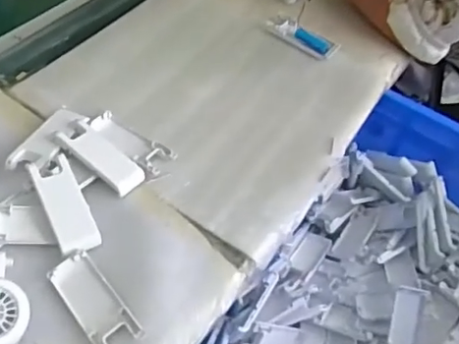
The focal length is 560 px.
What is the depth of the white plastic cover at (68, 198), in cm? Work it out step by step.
Edges: (56, 155), (95, 247)
Physical size: about 9.6 cm
Size in pixels = sqrt((95 - 56)^2 + (247 - 155)^2) = 100 px
Distance = focal length * physical size / size in pixels = 560 * 9.6 / 100 = 53.8 cm
